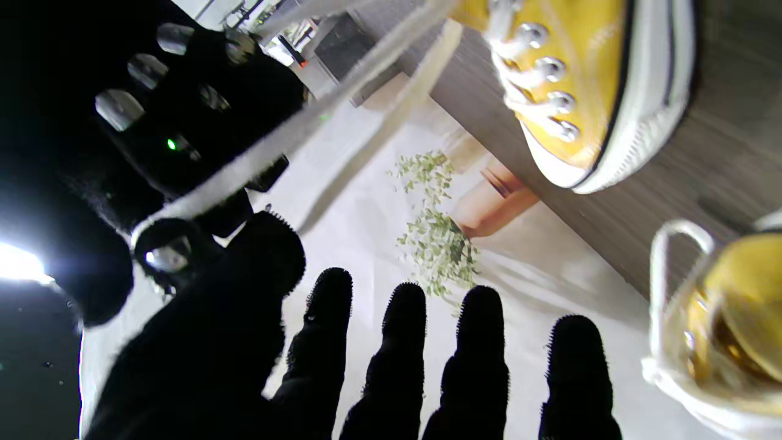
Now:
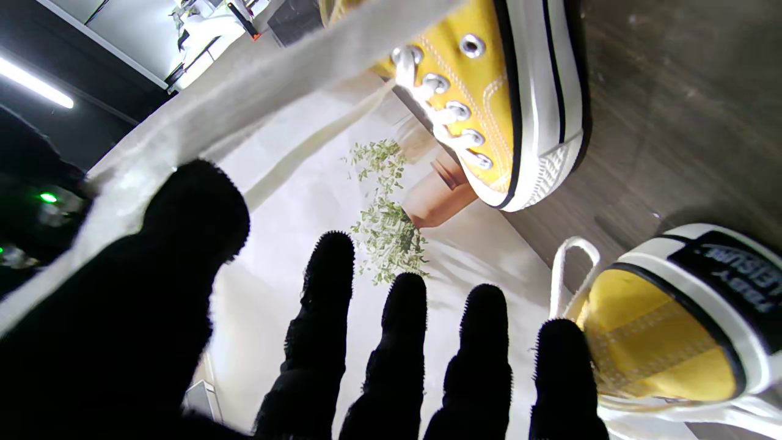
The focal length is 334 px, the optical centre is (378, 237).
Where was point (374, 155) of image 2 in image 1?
[420, 167]
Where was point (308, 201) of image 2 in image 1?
[354, 216]
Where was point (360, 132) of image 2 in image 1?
[405, 144]
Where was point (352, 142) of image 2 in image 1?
[398, 156]
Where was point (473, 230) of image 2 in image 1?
[530, 239]
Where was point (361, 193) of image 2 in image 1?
[408, 205]
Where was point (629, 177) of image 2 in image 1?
[756, 133]
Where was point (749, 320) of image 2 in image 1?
out of view
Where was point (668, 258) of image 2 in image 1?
out of view
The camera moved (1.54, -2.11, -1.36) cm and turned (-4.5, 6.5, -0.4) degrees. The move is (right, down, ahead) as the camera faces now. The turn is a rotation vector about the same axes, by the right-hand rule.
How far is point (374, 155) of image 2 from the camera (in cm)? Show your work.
In image 1: (420, 167)
Lens distortion: small
Corrected for the turn = (420, 167) rotated by (4.5, -6.5, 0.4) degrees = (383, 140)
Shift in y = 140 − 155 = -15 px
Pixels from centre = 140 − 237 = -97 px
Depth = (focal length × move down − pixels from centre × move ahead) / shift = (334 × (-2.11) − (-97) × (-1.36)) / (-15) = (-704.74 − 131.92) / (-15) = -836.66 / (-15) = 55.8 cm
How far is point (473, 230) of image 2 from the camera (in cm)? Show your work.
In image 1: (530, 239)
Lens distortion: small
Corrected for the turn = (530, 239) rotated by (4.5, -6.5, 0.4) degrees = (487, 214)
Shift in y = 214 − 230 = -16 px
Pixels from centre = 214 − 237 = -23 px
Depth = (focal length × move down − pixels from centre × move ahead) / shift = (334 × (-2.11) − (-23) × (-1.36)) / (-16) = (-704.74 − 31.28) / (-16) = -736.02 / (-16) = 46.0 cm
